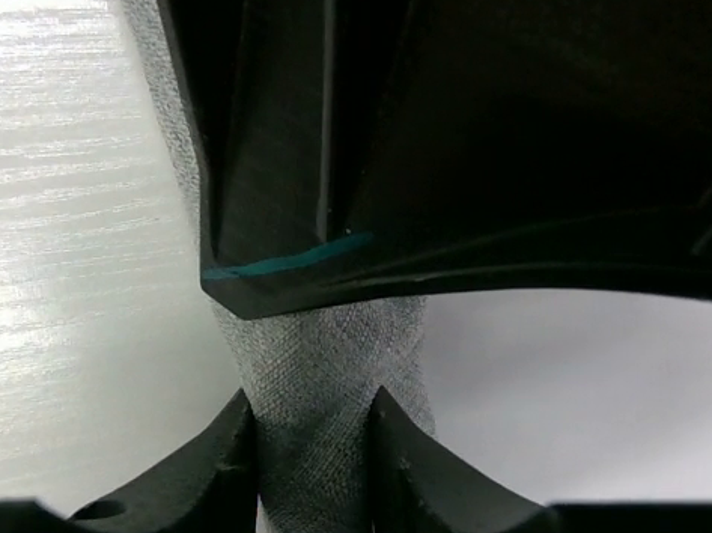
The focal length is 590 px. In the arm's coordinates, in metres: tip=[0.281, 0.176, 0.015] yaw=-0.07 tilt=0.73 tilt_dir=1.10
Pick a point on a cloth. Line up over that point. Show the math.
Cloth: at (313, 368)
Going straight down, the gripper lands at: (311, 398)
Offset right in the picture ~ -0.010 m
Offset up in the picture ~ 0.017 m
Picture right, in the arm's axes = (cos(yaw), sin(yaw)) = (cos(-0.07), sin(-0.07)) = (0.998, -0.070)
Picture up, in the arm's axes = (-sin(yaw), cos(yaw)) = (0.070, 0.998)
Move = offset right * picture right + offset up * picture up = -0.010 * (0.998, -0.070) + 0.017 * (0.070, 0.998) = (-0.009, 0.018) m
Target = tip + move = (0.281, 0.176) + (-0.009, 0.018) = (0.272, 0.194) m
Length of the move = sqrt((-0.009)**2 + 0.018**2) = 0.02012 m
Already lined up (within 0.02 m)? 0.02012 >= 0.02, so no
